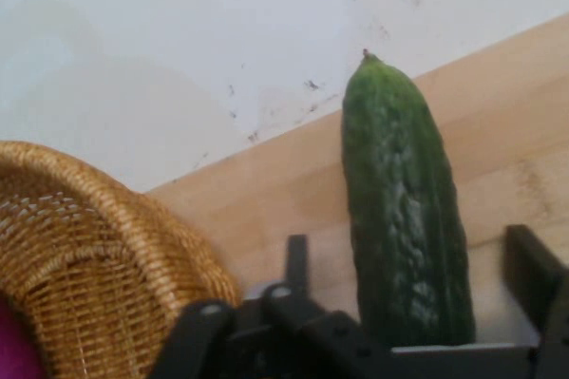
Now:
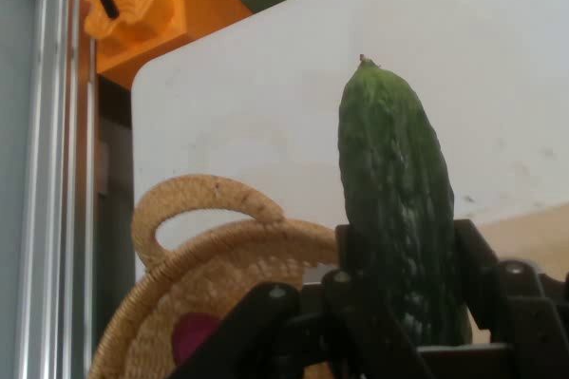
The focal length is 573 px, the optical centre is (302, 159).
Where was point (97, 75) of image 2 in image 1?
out of view
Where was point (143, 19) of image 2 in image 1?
out of view
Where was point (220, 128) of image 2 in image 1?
[13, 28]
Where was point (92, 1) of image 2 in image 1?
out of view
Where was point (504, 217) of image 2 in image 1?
hidden
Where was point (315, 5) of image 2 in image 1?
out of view
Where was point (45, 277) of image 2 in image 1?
out of view
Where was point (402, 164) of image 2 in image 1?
moved
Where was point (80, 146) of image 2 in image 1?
out of view
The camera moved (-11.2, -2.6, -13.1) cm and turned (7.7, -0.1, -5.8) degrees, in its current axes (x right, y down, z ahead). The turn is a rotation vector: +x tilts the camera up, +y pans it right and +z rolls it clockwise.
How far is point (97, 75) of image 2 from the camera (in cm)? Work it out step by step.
Same point in image 1: out of view, so can't triangulate
Depth ≈ 73.7 cm
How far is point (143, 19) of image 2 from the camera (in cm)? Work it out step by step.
Same point in image 1: out of view, so can't triangulate
Depth ≈ 71.4 cm
